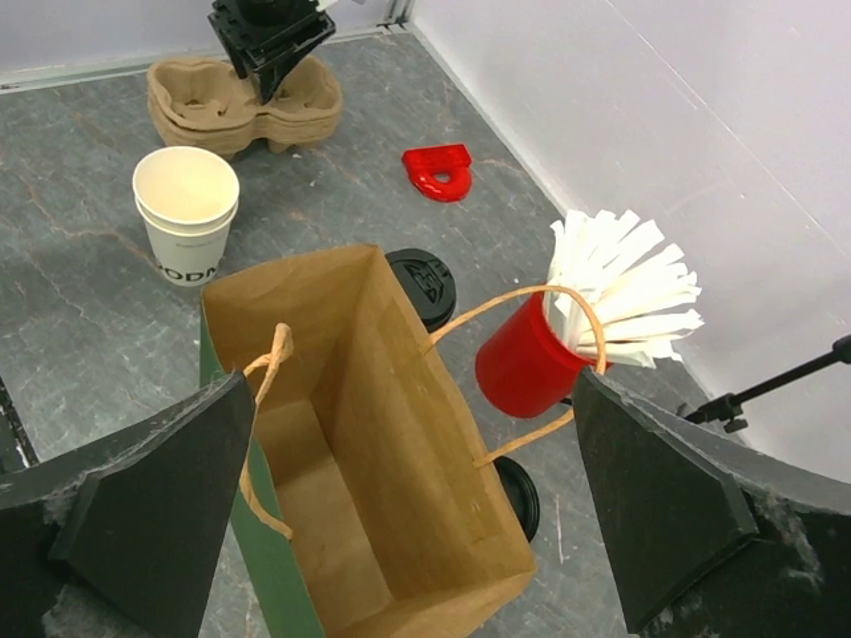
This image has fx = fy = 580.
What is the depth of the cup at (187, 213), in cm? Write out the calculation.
Actual size ≈ 8.4 cm
Edges: (147, 228), (238, 196)
Apparent size = √((238 - 147)² + (228 - 196)²) = 96 px
Distance from the camera = focal length × actual size / apparent size = 580 × 8.4 / 96 = 50.8 cm
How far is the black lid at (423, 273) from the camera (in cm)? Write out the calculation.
Actual size ≈ 8.0 cm
Edges: (408, 248), (449, 318)
Apparent size = √((449 - 408)² + (318 - 248)²) = 81 px
Distance from the camera = focal length × actual size / apparent size = 580 × 8.0 / 81 = 57.3 cm
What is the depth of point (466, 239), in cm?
75.8
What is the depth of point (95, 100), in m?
0.674
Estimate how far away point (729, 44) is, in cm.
62.3
